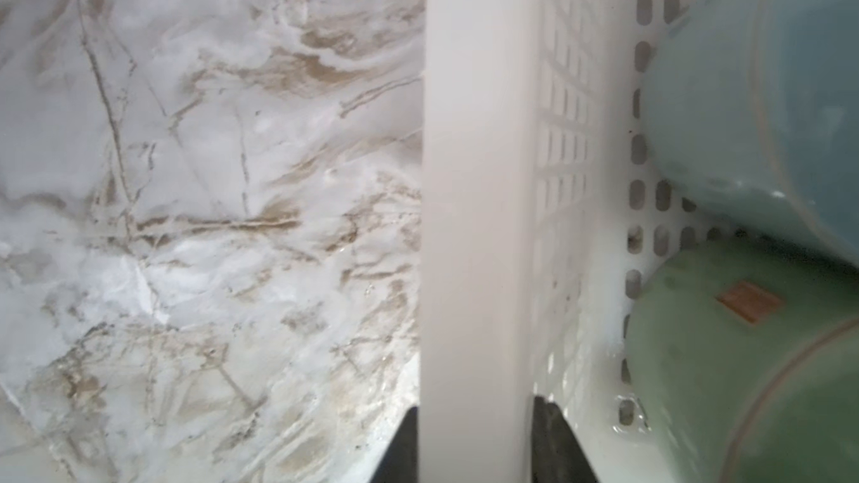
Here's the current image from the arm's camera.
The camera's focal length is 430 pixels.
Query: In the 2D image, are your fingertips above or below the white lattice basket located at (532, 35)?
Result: The fingertips appear below the white lattice basket located at (532, 35) in the 2D image.
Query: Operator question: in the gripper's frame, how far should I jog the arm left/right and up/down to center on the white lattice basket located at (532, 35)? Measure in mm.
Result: You'd move 7 millimetres right and 78 millimetres up.
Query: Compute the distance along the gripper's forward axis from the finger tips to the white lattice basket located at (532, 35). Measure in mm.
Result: 6 millimetres along the approach axis.
